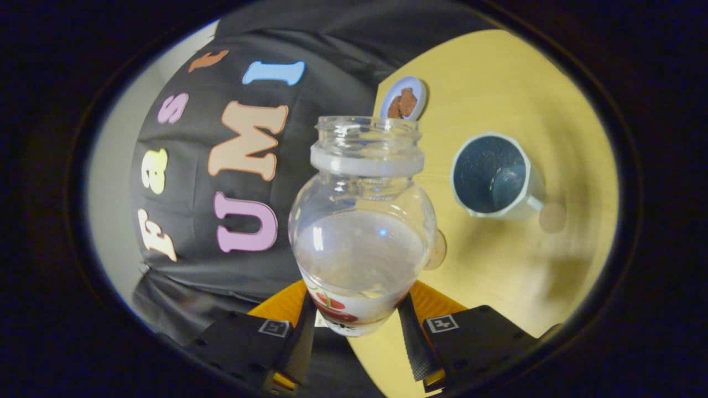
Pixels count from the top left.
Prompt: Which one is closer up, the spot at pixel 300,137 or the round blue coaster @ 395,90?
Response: The round blue coaster @ 395,90.

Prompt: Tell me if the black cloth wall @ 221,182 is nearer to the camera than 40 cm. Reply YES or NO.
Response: NO.

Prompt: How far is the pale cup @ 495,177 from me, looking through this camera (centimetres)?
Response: 17 cm.

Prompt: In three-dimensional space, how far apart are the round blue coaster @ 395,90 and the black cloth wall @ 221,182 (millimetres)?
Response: 761 mm.

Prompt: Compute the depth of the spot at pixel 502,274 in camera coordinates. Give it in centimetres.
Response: 15 cm.

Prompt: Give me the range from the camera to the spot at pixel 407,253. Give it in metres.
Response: 0.07 m.

